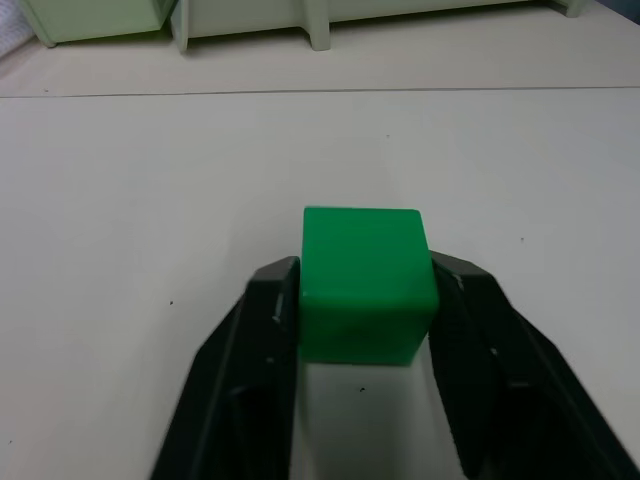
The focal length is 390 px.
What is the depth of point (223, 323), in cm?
7.0
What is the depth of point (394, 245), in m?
0.085
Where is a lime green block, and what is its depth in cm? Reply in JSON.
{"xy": [367, 280], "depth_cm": 7.9}
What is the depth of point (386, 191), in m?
0.136
